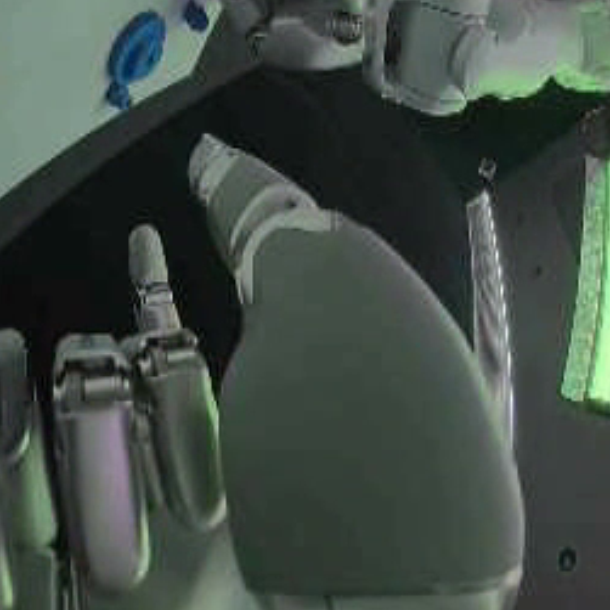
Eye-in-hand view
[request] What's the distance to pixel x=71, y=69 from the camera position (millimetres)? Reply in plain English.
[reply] The camera sees pixel x=71, y=69 at a depth of 170 millimetres.
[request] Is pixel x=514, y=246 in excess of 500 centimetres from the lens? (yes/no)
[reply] no
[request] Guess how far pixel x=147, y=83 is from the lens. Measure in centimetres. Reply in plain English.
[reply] Seen from the camera, pixel x=147, y=83 lies at a depth of 29.2 centimetres.
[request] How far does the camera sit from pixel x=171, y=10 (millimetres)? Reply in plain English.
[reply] The estimated depth of pixel x=171, y=10 from the camera is 232 millimetres.
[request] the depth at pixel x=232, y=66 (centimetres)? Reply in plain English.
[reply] Pixel x=232, y=66 has a depth from the camera of 52.3 centimetres.
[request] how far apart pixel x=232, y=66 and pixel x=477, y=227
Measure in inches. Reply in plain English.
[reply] The straight-line distance between pixel x=232, y=66 and pixel x=477, y=227 is 93.8 inches.
